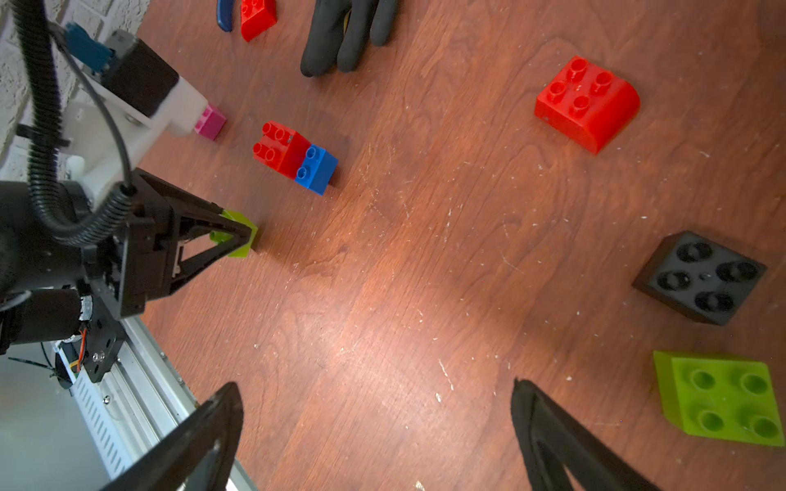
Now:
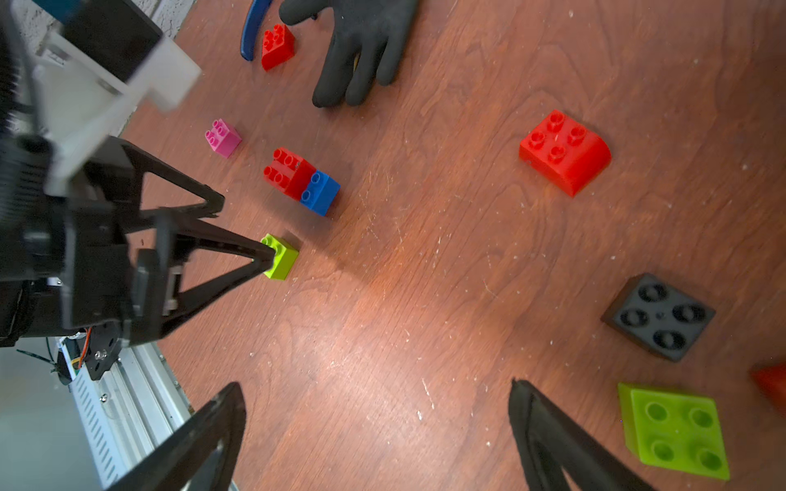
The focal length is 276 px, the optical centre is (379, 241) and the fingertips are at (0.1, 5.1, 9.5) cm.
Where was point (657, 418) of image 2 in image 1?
[704, 387]
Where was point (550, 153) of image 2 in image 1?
[572, 105]
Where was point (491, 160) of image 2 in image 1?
[503, 120]
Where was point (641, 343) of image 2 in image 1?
[680, 307]
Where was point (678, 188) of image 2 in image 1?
[717, 135]
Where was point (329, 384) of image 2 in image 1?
[340, 371]
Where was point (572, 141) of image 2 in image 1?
[596, 89]
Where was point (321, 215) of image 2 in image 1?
[319, 193]
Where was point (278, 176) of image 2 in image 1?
[270, 153]
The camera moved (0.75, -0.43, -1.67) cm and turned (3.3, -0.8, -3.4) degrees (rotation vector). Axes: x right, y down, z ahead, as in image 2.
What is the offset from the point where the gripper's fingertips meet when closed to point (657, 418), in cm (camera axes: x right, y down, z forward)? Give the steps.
In image 1: (704, 387)
Lens distortion: small
Corrected for the turn = (704, 387) rotated by (-3.3, 0.8, 3.4) degrees = (715, 431)
Shift in x = 715 - 657 = 58 px
Pixels from centre = 715 - 379 = 336 px
Depth = (focal length * move right - pixels from centre * move ahead) / shift = (276 * 0.75 - 336 * (-1.67)) / 58 = (207 - (-561.12)) / 58 = 768.12 / 58 = 13.2 cm
Right of the camera ~ 13.4 cm
Down from the camera ~ 7.9 cm
Offset = (right, down, depth) - fingertips = (13.4, 7.9, 13.2) - (0.1, 5.1, 9.5) = (13.3, 2.8, 3.7) cm
Between the fingers? no
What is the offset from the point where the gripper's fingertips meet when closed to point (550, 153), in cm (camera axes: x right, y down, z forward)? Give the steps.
In image 1: (572, 105)
Lens distortion: small
Corrected for the turn = (572, 105) rotated by (-3.3, 0.8, 3.4) degrees = (580, 134)
Shift in x = 580 - 550 = 30 px
Pixels from centre = 580 - 379 = 201 px
Depth = (focal length * move right - pixels from centre * move ahead) / shift = (276 * 0.75 - 201 * (-1.67)) / 30 = (207 - (-335.67)) / 30 = 542.67 / 30 = 18.1 cm
Right of the camera ~ 11.3 cm
Down from the camera ~ -5.4 cm
Offset = (right, down, depth) - fingertips = (11.3, -5.4, 18.1) - (0.1, 5.1, 9.5) = (11.2, -10.5, 8.6) cm
Between the fingers? no
